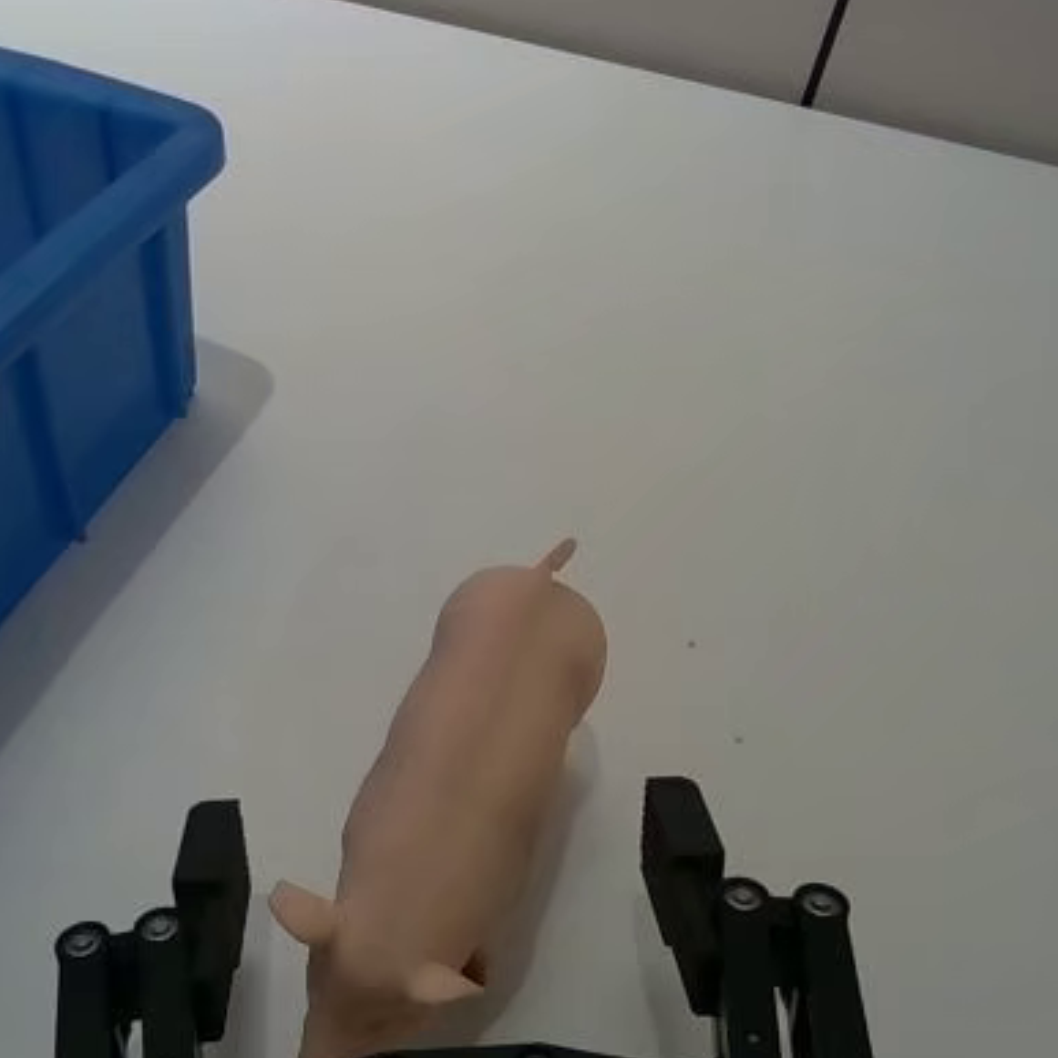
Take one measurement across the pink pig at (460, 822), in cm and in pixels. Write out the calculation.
Physical size ≈ 2.8 cm
Endpoints: (371, 768), (535, 867)
Size in pixels = sqrt((535 - 371)^2 + (867 - 768)^2) = 192 px
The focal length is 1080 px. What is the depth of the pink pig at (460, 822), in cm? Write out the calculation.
Depth = focal length * physical size / size in pixels = 1080 * 2.8 / 192 = 15.8 cm
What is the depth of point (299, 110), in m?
0.39
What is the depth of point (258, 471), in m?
0.26
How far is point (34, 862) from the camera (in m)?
0.19
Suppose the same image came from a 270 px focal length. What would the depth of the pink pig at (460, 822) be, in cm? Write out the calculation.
Depth = focal length * physical size / size in pixels = 270 * 2.8 / 192 = 3.9 cm
